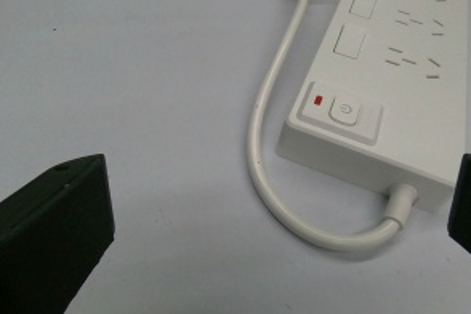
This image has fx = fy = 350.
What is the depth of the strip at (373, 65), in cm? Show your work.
Physical size ~ 8.3 cm
Opposite edges: (321, 47), (465, 98)
Size in the image = sqrt((465 - 321)**2 + (98 - 47)**2) = 153 px
Distance from the camera = focal length * physical size / size in the image = 350 * 8.3 / 153 = 19.0 cm
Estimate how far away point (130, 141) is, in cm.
17.7
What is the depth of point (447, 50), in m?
0.210
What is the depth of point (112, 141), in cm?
17.6
